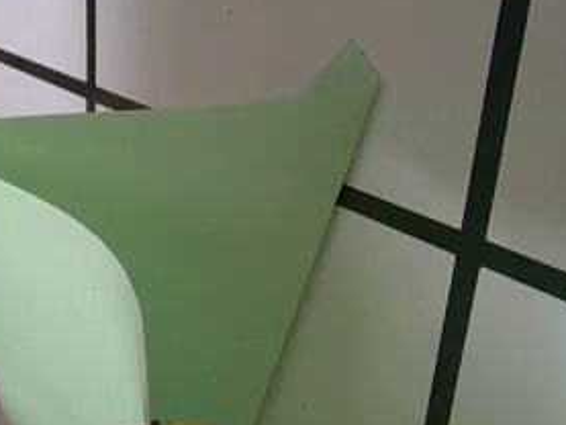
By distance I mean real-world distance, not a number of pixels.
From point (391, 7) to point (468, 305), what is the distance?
0.045 meters

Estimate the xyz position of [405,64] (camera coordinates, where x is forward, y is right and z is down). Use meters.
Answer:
(0.122, 0.017, -0.022)

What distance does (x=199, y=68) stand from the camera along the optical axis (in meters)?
0.155

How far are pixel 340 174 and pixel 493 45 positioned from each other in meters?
0.032

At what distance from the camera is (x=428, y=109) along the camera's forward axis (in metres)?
0.122

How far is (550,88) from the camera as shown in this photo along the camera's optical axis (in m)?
0.108

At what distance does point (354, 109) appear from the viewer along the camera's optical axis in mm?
128

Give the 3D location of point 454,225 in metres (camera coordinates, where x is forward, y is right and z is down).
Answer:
(0.123, 0.024, 0.002)

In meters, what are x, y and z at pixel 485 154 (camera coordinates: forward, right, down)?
(0.117, 0.027, -0.008)

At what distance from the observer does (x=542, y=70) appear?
108 millimetres

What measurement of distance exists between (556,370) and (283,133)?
5.0 cm

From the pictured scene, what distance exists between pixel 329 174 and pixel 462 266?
0.079 ft

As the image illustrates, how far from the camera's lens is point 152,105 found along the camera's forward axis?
0.168 meters

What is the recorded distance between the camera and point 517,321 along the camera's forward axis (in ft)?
0.392

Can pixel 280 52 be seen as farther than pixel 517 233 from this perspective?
Yes

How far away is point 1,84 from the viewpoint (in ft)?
0.711

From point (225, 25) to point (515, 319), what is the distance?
70mm

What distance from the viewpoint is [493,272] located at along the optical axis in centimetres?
12.1

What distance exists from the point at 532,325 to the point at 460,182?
0.022 meters
